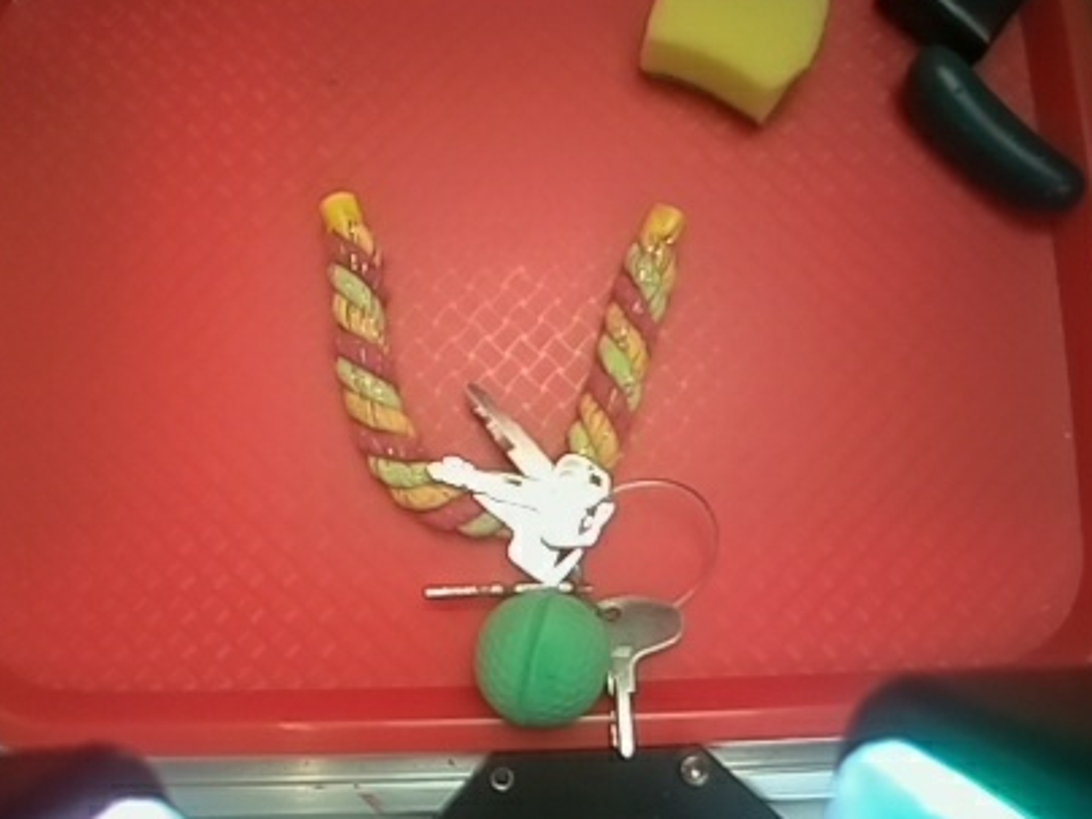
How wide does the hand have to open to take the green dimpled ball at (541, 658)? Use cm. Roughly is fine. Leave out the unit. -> 4
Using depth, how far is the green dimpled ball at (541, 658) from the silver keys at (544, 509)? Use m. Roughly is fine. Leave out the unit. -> 0.05
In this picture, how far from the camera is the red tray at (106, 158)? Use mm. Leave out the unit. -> 288
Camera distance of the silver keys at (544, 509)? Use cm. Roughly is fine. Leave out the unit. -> 28
